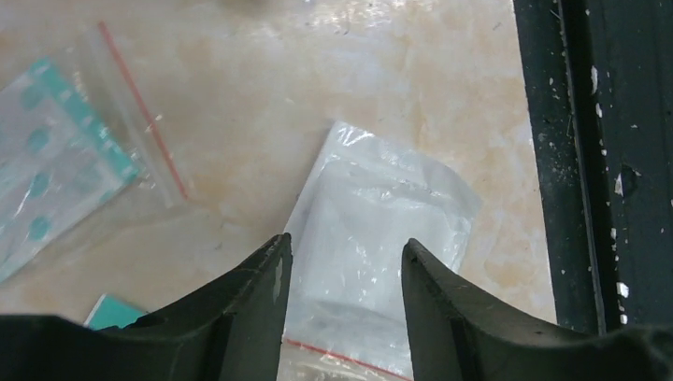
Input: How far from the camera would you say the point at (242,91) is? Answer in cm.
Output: Approximately 20 cm.
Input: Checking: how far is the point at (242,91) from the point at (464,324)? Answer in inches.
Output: Estimated: 6 in.
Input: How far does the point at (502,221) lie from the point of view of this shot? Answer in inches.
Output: 9 in.
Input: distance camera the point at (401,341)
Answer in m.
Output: 0.22 m, roughly.
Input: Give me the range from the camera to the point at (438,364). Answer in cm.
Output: It's about 8 cm away.
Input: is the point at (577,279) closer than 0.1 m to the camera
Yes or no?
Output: No.
